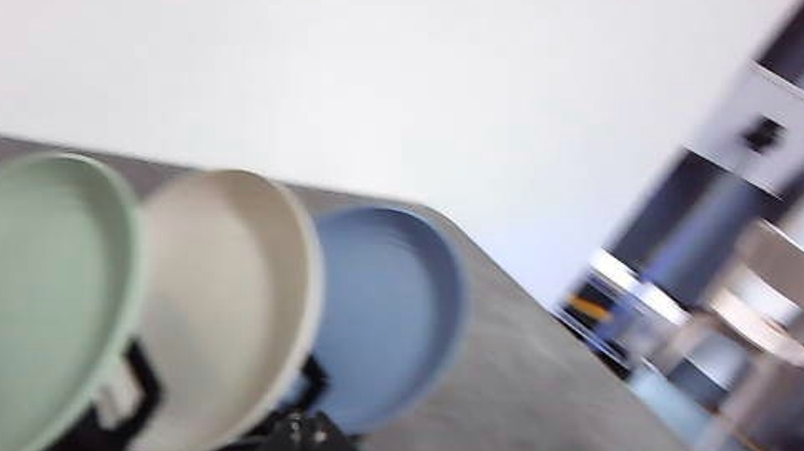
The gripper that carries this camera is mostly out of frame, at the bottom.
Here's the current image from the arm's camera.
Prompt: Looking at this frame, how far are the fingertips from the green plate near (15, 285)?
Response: 0.36 metres

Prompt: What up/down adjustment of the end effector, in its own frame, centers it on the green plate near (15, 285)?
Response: 0.08 metres down

